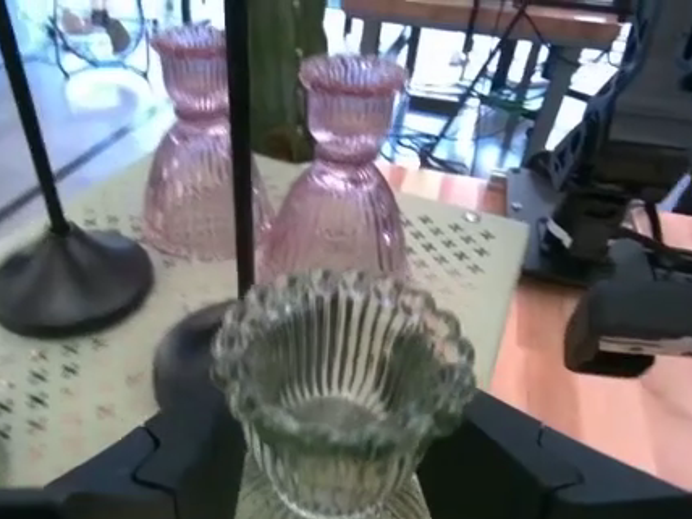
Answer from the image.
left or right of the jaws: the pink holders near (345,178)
right
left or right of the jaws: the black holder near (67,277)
left
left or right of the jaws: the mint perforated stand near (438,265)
right
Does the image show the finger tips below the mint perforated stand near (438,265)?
yes
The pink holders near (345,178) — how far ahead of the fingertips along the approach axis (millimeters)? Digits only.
110
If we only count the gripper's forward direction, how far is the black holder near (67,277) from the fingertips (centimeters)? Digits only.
10.3
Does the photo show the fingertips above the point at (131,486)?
yes
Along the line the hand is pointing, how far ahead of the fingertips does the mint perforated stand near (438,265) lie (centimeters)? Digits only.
14.4
